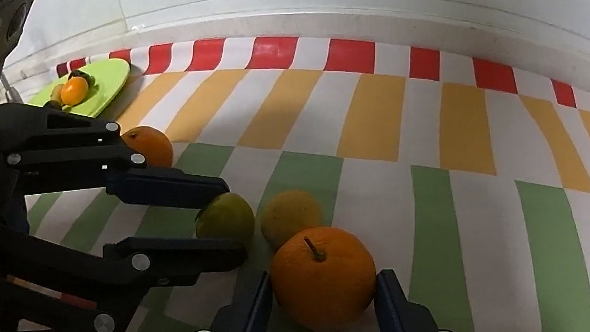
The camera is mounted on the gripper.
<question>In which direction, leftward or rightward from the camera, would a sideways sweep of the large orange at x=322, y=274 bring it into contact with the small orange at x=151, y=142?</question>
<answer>Leftward</answer>
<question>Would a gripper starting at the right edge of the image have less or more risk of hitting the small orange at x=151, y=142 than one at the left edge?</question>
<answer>Less</answer>
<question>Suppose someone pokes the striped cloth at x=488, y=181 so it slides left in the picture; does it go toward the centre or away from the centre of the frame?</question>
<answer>Toward the centre</answer>
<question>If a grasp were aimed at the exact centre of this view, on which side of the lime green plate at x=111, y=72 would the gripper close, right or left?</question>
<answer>Right</answer>
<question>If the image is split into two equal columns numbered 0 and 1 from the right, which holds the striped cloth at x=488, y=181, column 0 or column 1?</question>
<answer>Column 0</answer>
